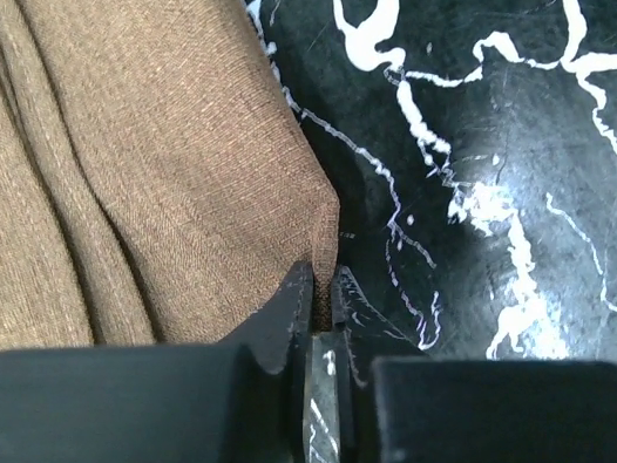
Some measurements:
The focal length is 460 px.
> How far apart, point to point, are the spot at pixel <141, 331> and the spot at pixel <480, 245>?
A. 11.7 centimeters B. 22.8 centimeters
A
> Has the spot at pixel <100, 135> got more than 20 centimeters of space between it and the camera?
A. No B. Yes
A
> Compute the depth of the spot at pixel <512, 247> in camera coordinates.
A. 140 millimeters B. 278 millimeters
A
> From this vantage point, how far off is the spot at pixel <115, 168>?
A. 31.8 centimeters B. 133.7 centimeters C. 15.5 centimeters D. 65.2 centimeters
C
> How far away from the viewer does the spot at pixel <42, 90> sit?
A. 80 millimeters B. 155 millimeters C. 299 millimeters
B
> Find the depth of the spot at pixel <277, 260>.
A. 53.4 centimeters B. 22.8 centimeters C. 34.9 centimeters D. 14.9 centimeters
D
